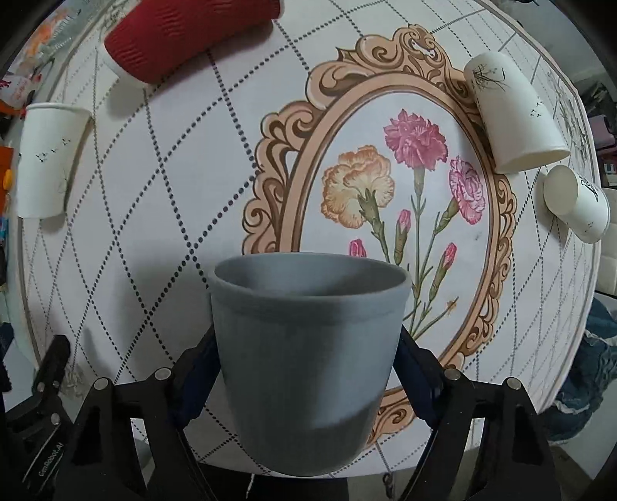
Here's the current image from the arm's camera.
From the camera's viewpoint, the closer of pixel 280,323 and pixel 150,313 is pixel 280,323.
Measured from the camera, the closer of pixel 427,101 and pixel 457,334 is pixel 427,101.
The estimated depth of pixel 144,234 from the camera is 5.3 inches.
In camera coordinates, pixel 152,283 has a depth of 5.5 inches.
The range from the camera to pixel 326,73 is 4.9 inches.
